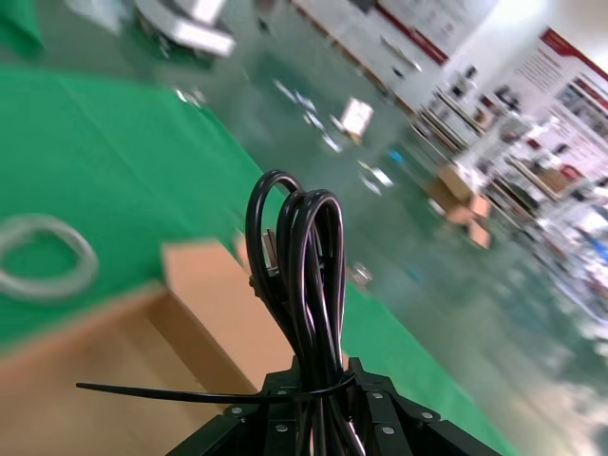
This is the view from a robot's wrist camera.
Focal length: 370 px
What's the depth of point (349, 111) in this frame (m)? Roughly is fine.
~3.70 m
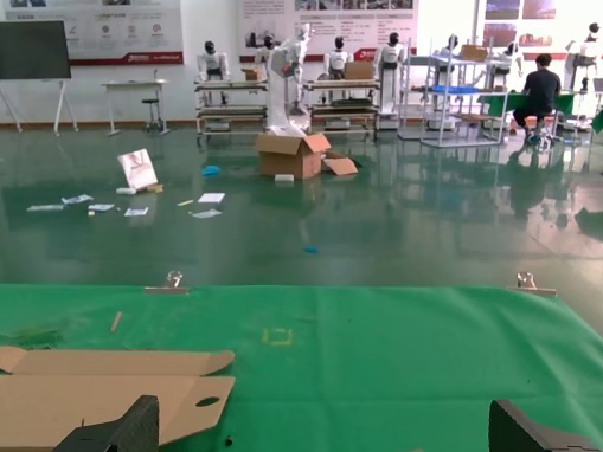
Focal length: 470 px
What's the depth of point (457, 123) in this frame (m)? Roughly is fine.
~6.63 m
